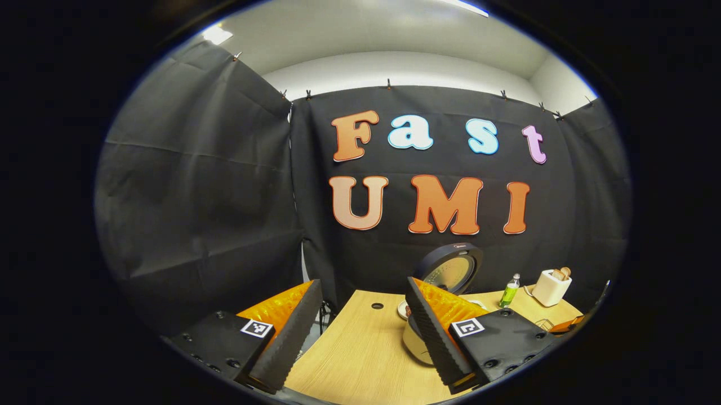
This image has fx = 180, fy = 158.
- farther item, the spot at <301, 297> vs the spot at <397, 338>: The spot at <397, 338>.
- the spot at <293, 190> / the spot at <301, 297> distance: 106.3 cm.
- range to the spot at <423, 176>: 85.2 cm.
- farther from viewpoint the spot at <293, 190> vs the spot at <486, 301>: The spot at <293, 190>.
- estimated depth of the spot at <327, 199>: 107.1 cm.
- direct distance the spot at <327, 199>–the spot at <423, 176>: 57.4 cm.
